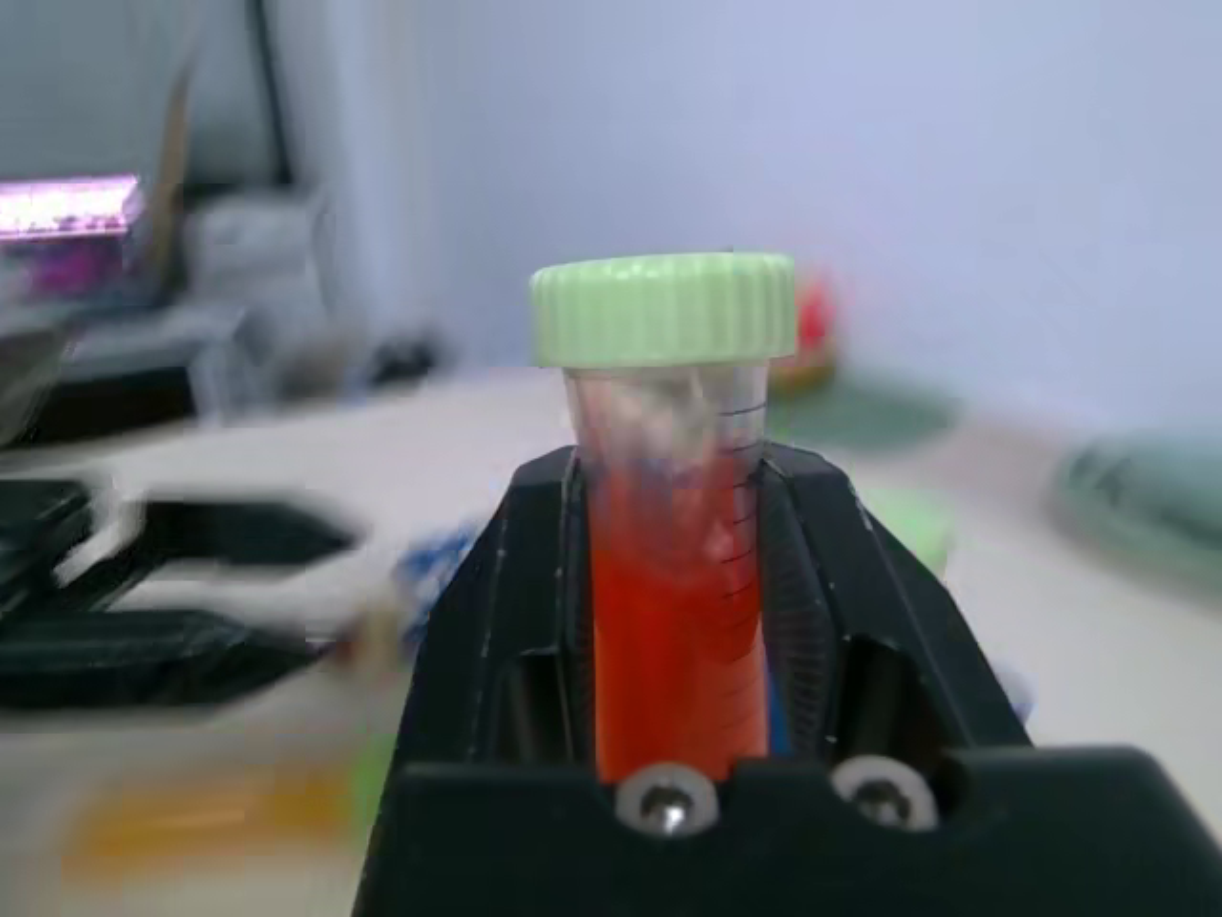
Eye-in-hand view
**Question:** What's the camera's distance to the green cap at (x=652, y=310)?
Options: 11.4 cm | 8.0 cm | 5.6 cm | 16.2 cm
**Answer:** 8.0 cm

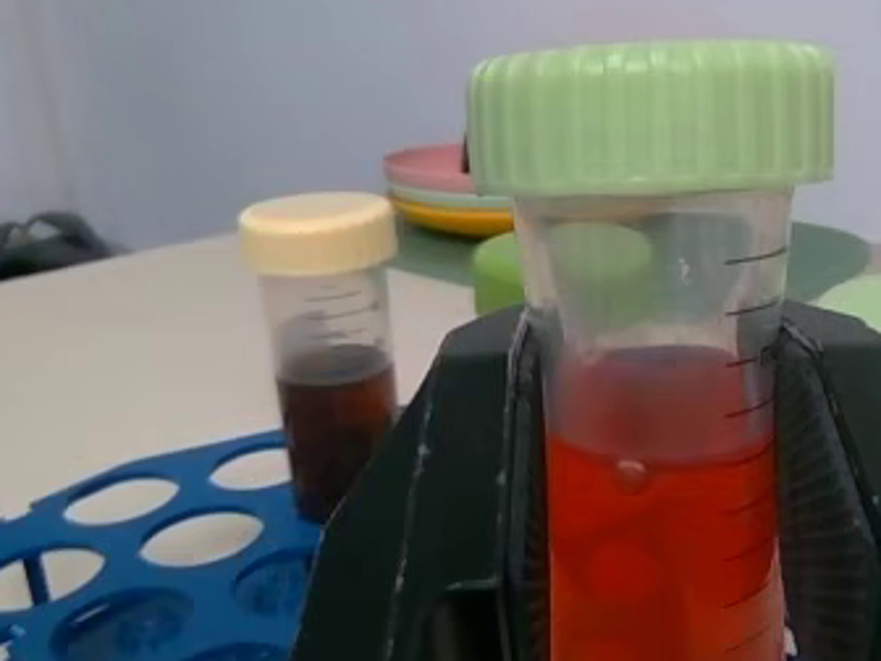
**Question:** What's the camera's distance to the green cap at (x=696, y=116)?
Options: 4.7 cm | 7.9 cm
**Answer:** 7.9 cm

